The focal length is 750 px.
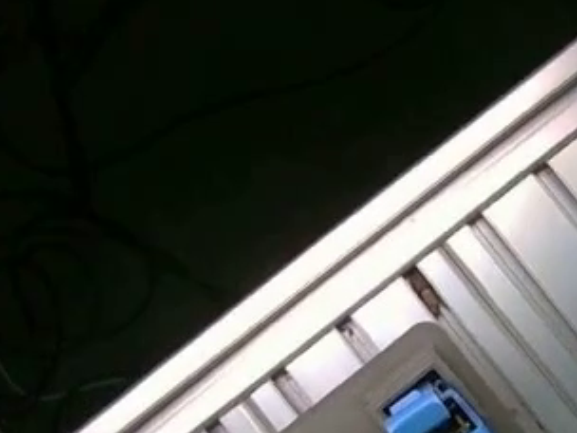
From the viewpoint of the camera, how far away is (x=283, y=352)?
35.8cm

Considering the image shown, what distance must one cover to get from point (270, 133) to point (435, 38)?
0.305m

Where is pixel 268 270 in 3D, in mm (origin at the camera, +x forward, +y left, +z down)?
(1214, 30, 87)

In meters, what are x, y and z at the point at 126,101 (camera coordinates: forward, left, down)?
(1.289, 0.256, -0.182)

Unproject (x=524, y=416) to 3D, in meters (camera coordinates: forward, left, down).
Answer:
(0.337, -0.111, 0.094)

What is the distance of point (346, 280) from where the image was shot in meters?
0.359

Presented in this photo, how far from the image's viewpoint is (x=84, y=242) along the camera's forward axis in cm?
127.6

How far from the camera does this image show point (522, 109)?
0.354m

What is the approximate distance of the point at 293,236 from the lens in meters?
1.214

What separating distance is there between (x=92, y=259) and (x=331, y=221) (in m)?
0.393

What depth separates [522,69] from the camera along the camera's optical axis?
1193 mm

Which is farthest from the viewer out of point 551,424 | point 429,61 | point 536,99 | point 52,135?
point 52,135

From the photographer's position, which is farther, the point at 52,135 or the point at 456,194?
the point at 52,135

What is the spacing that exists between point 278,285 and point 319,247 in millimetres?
27

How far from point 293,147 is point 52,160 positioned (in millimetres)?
395

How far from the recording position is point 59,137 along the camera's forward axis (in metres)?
1.303

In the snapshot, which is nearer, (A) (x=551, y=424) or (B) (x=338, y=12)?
(A) (x=551, y=424)

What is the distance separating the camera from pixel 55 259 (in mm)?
1283

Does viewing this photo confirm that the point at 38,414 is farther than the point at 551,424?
Yes

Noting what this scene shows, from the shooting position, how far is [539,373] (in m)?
0.336

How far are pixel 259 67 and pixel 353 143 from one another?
0.645ft

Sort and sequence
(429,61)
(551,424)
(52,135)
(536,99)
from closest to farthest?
(551,424)
(536,99)
(429,61)
(52,135)

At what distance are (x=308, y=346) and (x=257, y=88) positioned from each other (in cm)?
93.6
